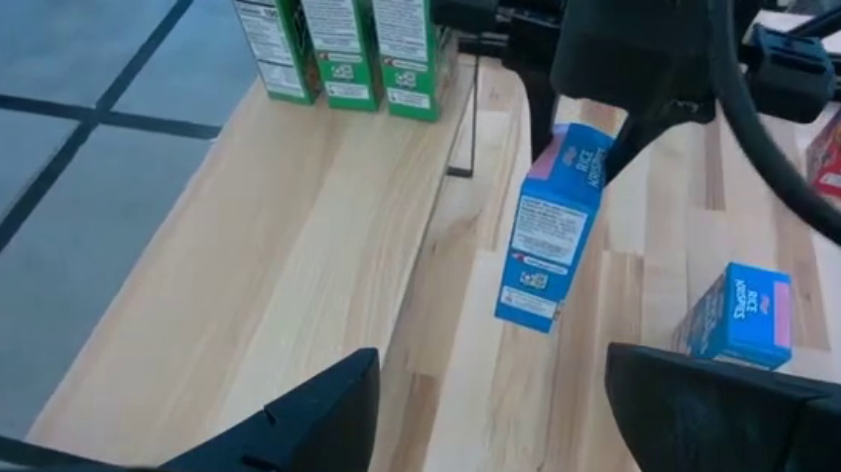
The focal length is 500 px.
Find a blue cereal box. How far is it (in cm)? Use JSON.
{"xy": [565, 179], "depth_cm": 27.4}
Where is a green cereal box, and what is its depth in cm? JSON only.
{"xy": [349, 94], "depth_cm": 41.9}
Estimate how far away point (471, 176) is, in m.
0.59
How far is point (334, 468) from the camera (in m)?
0.08
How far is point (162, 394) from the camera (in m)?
0.31
